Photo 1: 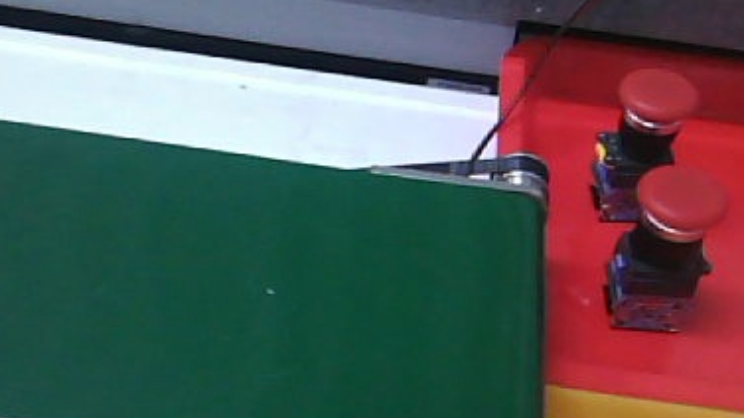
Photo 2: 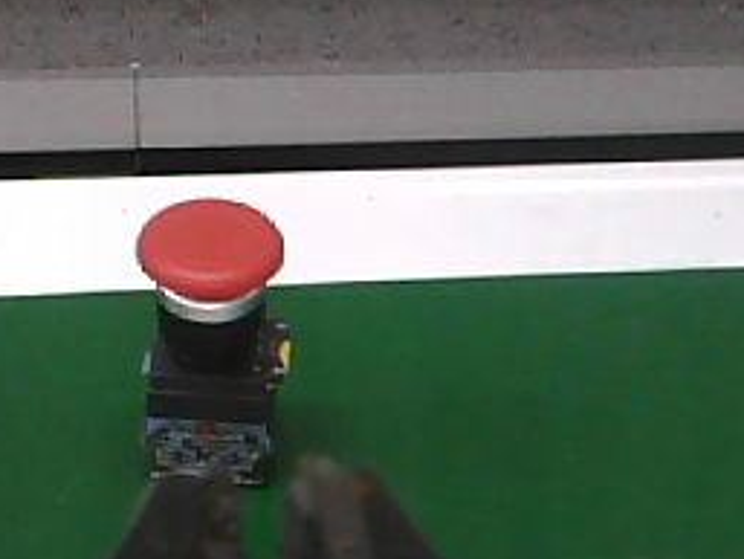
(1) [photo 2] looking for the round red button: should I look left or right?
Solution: left
